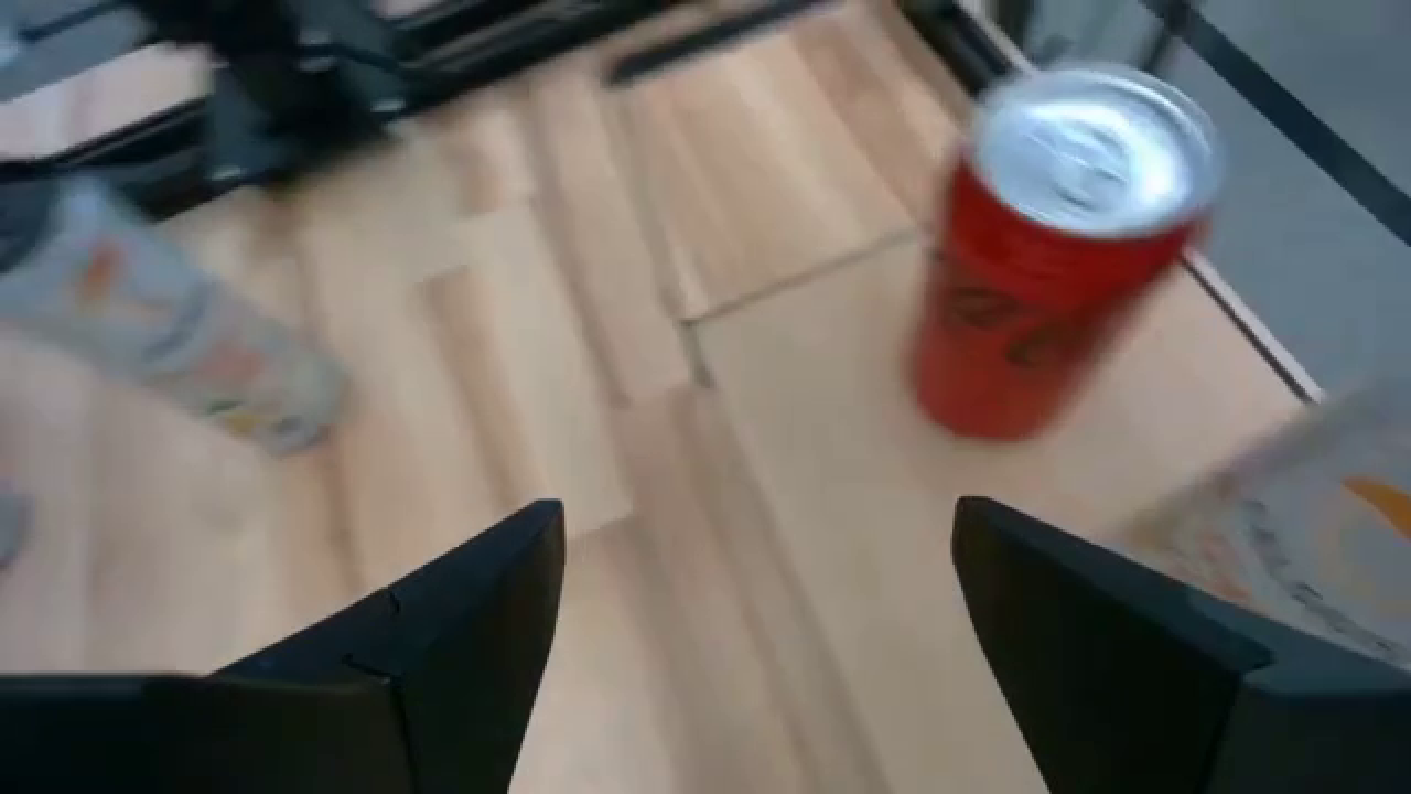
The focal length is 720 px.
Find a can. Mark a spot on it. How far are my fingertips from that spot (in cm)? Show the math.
Where the fingertips would meet: at (770, 521), depth ≈ 10.9 cm
Can: at (1081, 186), depth ≈ 17.3 cm
Ahead = object depth - fingertip depth = 17.3 - 10.9 = 6.4 cm
Right of the fingertips ≈ 8.2 cm
Down from the fingertips ≈ -7.0 cm
Straight-line distance = √(ahead² + right² + down²) = √(6.4² + 8.2² + (-7.0)²) = 12.5 cm
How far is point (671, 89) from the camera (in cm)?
43.9
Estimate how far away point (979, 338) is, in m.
0.213
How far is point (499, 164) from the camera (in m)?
0.435
